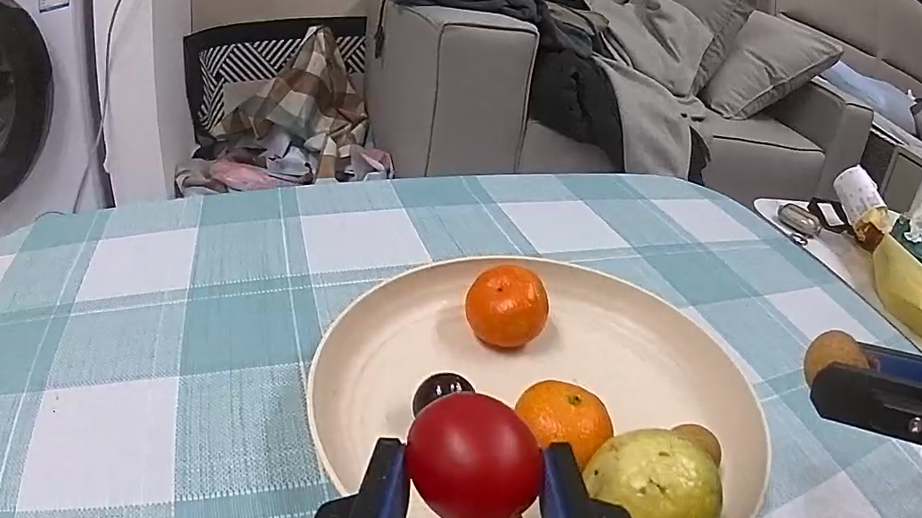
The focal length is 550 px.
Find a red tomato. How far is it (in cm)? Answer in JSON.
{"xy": [474, 462], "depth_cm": 10.7}
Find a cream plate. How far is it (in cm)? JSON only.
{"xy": [657, 345], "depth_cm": 27.8}
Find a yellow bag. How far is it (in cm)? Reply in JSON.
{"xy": [919, 285], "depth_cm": 49.5}
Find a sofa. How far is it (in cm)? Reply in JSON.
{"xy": [456, 92], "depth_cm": 88.5}
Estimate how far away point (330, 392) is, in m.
0.21
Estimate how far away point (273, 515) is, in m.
0.18
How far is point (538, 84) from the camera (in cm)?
93.7
